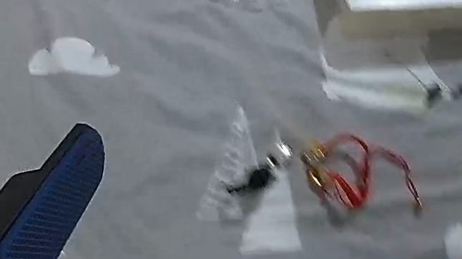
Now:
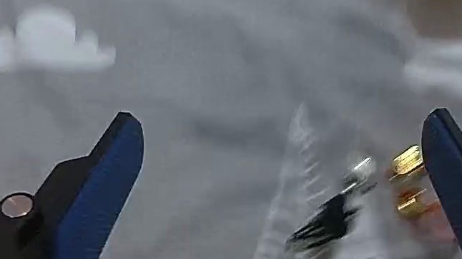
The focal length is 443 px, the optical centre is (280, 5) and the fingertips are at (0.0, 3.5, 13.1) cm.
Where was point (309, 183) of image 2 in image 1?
[243, 158]
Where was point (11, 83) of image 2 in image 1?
[44, 84]
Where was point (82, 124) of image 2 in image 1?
[93, 111]
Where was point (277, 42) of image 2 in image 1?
[231, 64]
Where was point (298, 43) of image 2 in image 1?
[245, 65]
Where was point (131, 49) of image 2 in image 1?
[130, 65]
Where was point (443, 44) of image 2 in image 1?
[358, 69]
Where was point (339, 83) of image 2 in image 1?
[272, 92]
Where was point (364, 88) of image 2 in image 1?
[290, 96]
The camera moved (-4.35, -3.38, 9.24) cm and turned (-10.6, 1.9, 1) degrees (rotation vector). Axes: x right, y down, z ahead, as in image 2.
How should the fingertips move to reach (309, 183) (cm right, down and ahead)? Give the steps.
Match in image 1: (243, 158)
Lens distortion: large, but it mostly cancels out here
With the camera's turn undone = (243, 158) rotated by (10.6, -1.9, -1) degrees = (232, 72)
Disparity in y = 72 − 183 = -111 px
Pixels from centre = 72 − 5 = 67 px
Depth = (focal length × move down − pixels from centre × move ahead) / disparity = (443 × (-3.38) − 67 × 9.24) / (-111) = (-1497.34 − 619.08) / (-111) = -2116.42 / (-111) = 19.1 cm
Right of the camera ≈ 1.3 cm
Down from the camera ≈ 8.2 cm
From the fingertips = (right, down, depth) − fingertips = (1.3, 8.2, 19.1) − (0.0, 3.5, 13.1) = (1.3, 4.7, 6.0) cm
Between the fingers? no
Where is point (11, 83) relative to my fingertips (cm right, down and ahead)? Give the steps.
Match in image 1: (44, 84)
Lens distortion: large, but it mostly cancels out here
With the camera's turn undone = (44, 84) rotated by (10.6, -1.9, -1) degrees = (30, 6)
Disparity in y = 6 − 83 = -77 px
Pixels from centre = 6 − 5 = 1 px
Depth = (focal length × move down − pixels from centre × move ahead) / disparity = (443 × (-3.38) − 1 × 9.24) / (-77) = (-1497.34 − 9.24) / (-77) = -1506.58 / (-77) = 19.6 cm
Right of the camera ≈ -13.9 cm
Down from the camera ≈ 4.1 cm
From the fingertips = (right, down, depth) − fingertips = (-13.9, 4.1, 19.6) − (0.0, 3.5, 13.1) = (-13.9, 0.6, 6.5) cm
Between the fingers? no
